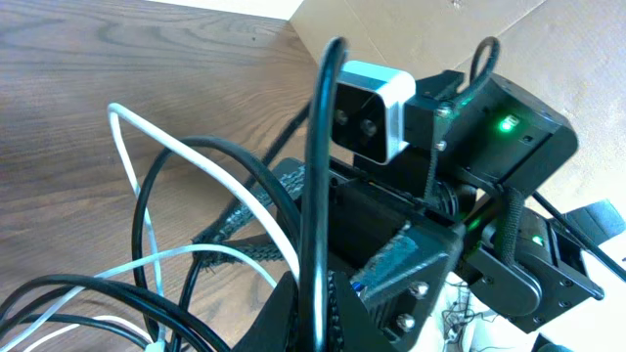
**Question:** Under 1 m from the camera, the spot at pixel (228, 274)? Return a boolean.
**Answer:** True

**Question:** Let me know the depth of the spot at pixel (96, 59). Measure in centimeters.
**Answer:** Depth: 46.5 cm.

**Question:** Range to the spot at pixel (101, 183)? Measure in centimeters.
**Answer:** The depth is 39.1 cm.

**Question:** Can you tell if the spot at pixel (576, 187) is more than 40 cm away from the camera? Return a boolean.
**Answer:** True

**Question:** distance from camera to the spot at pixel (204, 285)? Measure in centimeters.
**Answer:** 41.8 cm from the camera.

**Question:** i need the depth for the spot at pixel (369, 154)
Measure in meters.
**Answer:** 0.164 m.

